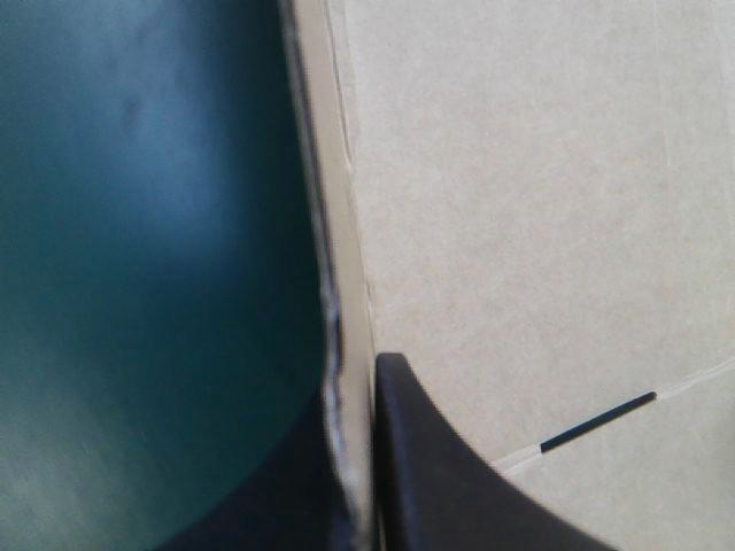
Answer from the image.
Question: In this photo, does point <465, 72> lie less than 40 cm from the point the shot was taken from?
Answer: yes

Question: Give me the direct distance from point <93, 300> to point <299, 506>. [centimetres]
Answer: about 14.5 cm

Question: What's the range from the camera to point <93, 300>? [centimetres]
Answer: about 18.7 cm

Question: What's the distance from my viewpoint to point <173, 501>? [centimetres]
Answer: about 19.3 cm

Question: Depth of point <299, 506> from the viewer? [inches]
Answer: about 2.6 in

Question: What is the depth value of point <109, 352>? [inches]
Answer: about 7.4 in

